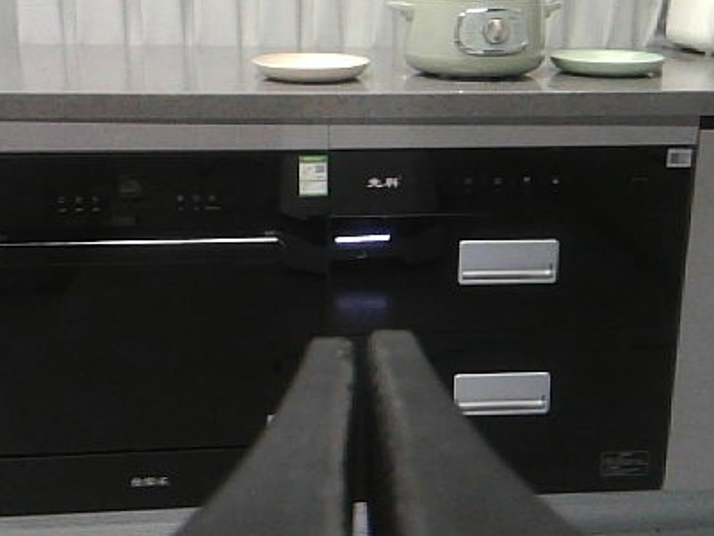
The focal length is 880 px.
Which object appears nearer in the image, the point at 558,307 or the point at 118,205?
the point at 118,205

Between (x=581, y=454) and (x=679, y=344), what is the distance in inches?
10.05

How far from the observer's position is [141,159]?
1.315 metres

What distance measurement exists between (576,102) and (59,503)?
105.2cm

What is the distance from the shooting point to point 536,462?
1573 mm

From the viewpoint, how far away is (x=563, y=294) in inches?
57.58

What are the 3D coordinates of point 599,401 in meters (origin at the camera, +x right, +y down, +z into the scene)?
(0.413, 0.225, 1.540)

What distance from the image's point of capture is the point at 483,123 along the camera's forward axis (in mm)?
1348

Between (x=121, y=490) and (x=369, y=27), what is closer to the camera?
(x=121, y=490)

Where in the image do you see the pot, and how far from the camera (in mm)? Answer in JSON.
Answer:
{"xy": [476, 40], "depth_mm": 1371}

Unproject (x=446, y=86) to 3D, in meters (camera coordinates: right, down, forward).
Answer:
(0.142, -0.285, 1.366)

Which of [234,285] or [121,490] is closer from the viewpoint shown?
[234,285]

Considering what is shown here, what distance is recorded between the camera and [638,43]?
1.951 meters

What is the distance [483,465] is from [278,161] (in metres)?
1.270

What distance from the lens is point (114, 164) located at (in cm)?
131.4

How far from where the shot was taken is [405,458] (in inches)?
3.46

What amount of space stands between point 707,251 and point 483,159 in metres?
0.410

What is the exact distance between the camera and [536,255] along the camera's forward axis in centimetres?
143.3
